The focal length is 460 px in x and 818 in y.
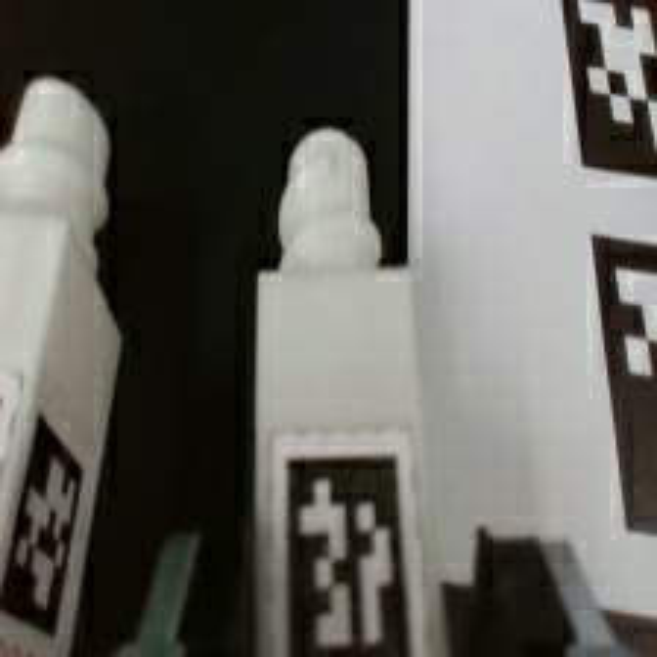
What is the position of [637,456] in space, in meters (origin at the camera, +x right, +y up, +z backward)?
(0.076, -0.019, -0.117)

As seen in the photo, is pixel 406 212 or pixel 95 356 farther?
pixel 406 212

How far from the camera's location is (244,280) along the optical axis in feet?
0.418

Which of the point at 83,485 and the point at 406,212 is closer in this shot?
the point at 83,485

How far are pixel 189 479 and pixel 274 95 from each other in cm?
7.3

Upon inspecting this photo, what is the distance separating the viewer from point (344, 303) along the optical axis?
82 mm

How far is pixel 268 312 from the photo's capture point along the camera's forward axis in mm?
82

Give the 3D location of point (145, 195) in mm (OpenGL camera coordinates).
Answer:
(-54, 21, -134)

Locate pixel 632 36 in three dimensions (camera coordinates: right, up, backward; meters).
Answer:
(0.103, 0.055, -0.159)

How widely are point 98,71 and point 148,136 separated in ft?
0.076

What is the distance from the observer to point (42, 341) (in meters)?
0.088

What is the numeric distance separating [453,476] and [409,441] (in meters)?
0.041

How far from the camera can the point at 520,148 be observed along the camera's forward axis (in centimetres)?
14.3

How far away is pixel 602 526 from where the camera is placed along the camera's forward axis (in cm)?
11.1

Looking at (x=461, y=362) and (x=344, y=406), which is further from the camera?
(x=461, y=362)

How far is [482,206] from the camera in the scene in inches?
5.39

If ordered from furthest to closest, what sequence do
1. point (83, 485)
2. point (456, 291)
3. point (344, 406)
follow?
point (456, 291), point (83, 485), point (344, 406)

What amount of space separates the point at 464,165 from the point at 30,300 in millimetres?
114

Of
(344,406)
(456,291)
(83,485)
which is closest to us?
(344,406)

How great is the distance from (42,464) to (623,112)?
6.64 inches

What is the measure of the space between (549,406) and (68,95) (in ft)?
0.415

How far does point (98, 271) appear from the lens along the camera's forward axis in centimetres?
12.7

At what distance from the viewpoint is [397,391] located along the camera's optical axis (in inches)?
3.07
